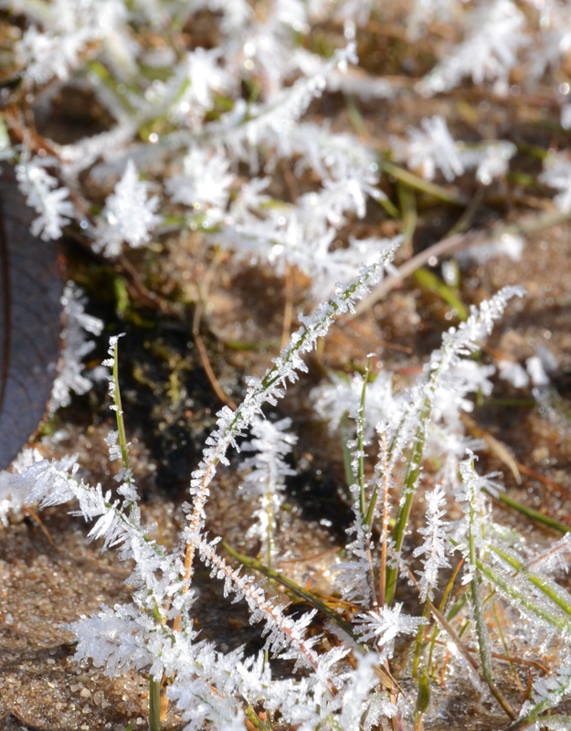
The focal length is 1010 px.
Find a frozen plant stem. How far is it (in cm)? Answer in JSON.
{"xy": [270, 395], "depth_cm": 9.7}
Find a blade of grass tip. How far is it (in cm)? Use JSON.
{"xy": [475, 578], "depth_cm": 10.1}
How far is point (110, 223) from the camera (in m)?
0.13
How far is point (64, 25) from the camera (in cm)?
15.0
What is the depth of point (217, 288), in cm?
14.3
